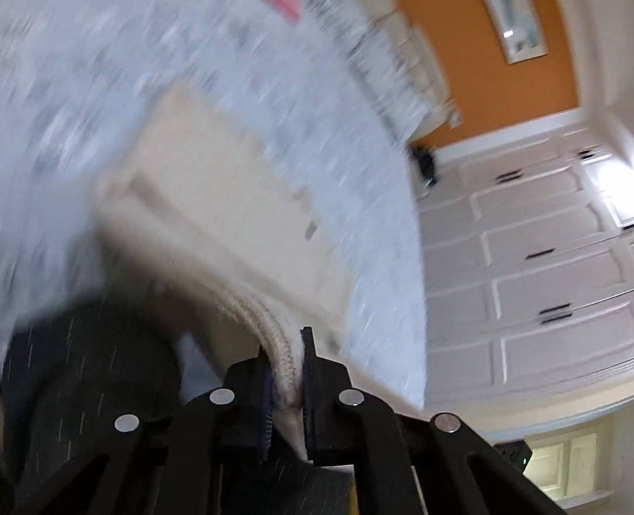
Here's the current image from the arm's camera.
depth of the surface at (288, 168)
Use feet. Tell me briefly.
Somewhere near 2.0 ft.
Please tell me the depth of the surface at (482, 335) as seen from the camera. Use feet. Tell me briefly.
Looks like 5.6 ft.
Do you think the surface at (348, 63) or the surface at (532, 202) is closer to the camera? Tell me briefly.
Closer: the surface at (348, 63)
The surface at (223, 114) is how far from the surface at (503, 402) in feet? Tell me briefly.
roughly 6.1 ft
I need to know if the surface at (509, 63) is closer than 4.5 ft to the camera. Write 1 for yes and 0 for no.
0
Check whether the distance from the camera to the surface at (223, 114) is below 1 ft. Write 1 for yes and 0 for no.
0
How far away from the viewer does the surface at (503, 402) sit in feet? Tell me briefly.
4.6 ft or so.
